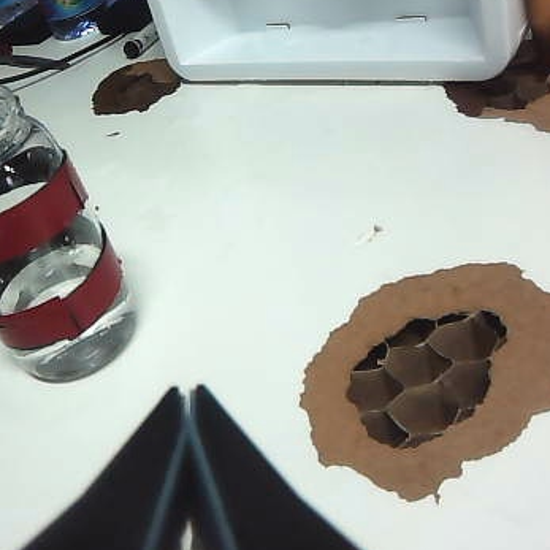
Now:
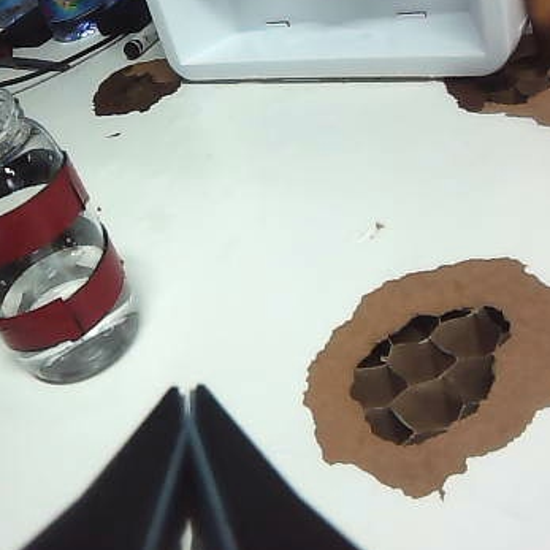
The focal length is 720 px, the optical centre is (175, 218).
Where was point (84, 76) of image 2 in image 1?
[84, 75]
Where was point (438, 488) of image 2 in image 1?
[433, 492]
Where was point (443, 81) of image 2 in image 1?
[442, 85]
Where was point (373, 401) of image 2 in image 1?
[369, 404]
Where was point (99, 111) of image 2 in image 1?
[98, 110]
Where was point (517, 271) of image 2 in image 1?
[514, 276]
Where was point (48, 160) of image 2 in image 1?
[47, 159]
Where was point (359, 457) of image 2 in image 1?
[354, 459]
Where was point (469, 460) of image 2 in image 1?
[465, 464]
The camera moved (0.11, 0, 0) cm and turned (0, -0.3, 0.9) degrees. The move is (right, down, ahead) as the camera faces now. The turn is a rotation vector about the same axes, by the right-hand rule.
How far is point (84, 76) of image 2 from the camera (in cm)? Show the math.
Same point in image 1: (84, 75)
Lens distortion: small
Without the rotation = (84, 75) rotated by (0, 0.3, -0.9) degrees = (86, 77)
Parallax in x = 86 − 84 = 2 px, too small to triangulate
Estimated depth ≈ 66.1 cm
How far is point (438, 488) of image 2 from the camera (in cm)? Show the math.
Same point in image 1: (433, 492)
Lens distortion: small
Without the rotation = (433, 492) rotated by (0, 0.3, -0.9) degrees = (442, 488)
Parallax in x = 442 − 438 = 4 px, too small to triangulate
Estimated depth ≈ 22.9 cm
